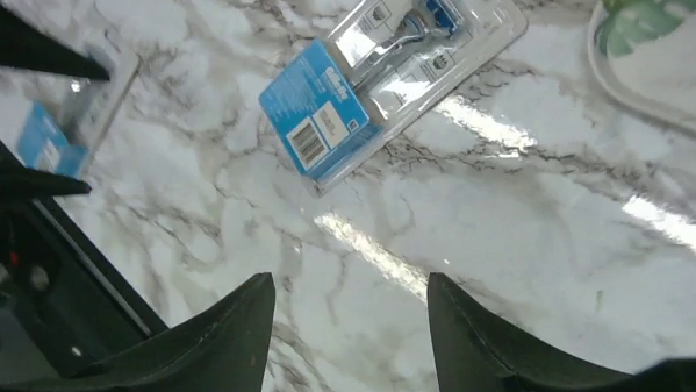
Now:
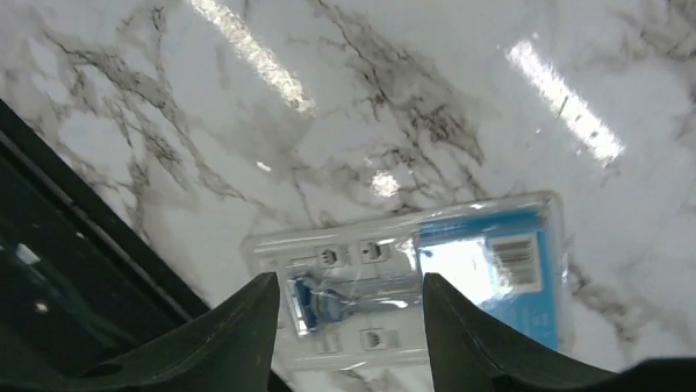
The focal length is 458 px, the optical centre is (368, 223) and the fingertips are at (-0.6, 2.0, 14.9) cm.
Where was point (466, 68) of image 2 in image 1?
[510, 283]
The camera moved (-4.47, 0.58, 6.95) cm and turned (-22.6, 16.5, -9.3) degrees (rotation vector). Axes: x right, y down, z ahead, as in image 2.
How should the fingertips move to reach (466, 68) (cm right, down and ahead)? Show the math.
Match in image 1: (510, 283)
Lens distortion: small
Corrected for the turn = (510, 283) rotated by (22.6, -16.5, 9.3) degrees = (378, 111)
Shift in x = 378 - 466 = -88 px
Pixels from centre = 378 - 368 = 10 px
Depth = (focal length * move right - pixels from centre * move ahead) / shift = (458 * (-4.47) - 10 * 6.95) / (-88) = (-2047.26 - 69.5) / (-88) = -2116.76 / (-88) = 24.1 cm
Right of the camera = (x - centre x) * depth / focal length = (466 - 368) * 24.1 / 458 = 5.2 cm
Down from the camera = (y - centre y) * depth / focal length = (68 - 223) * 24.1 / 458 = -8.2 cm
From the fingertips = (right, down, depth) - fingertips = (5.2, -8.2, 24.1) - (-0.6, 2.0, 14.9) = (5.8, -10.2, 9.2) cm
If I closed now, would that point be between the fingertips? no
